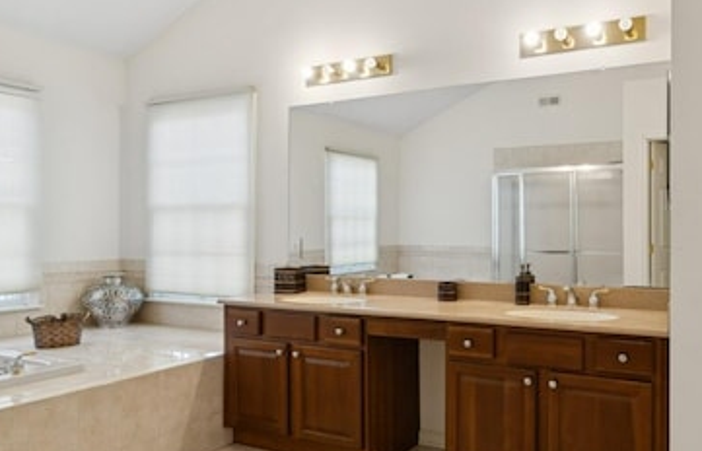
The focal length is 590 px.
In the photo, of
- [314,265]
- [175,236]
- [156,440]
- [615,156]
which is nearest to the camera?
[615,156]

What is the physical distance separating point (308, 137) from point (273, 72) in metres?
0.56

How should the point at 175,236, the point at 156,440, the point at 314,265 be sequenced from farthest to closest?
the point at 175,236 > the point at 314,265 > the point at 156,440

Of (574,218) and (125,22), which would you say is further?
(125,22)

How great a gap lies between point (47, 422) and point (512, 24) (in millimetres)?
2942

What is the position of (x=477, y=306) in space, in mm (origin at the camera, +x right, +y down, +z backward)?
(669, 422, -3004)

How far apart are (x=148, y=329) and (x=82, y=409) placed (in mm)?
1638

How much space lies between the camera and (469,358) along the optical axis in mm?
2645

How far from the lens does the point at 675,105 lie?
2069 millimetres

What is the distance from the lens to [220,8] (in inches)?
174

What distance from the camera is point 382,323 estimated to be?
294cm

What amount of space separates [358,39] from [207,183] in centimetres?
155

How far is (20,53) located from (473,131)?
10.4 ft

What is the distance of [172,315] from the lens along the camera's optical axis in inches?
184

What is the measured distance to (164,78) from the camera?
4747 mm

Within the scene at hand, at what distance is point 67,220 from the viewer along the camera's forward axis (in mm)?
4650

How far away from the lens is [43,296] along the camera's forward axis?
4503 mm

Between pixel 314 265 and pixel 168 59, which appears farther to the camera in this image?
pixel 168 59

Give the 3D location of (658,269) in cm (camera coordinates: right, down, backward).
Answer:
(146, 21, -260)

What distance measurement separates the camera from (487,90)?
3170 millimetres

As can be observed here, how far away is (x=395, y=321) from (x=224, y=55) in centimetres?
252

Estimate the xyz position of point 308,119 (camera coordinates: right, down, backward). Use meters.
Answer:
(-0.25, -0.69, -3.94)
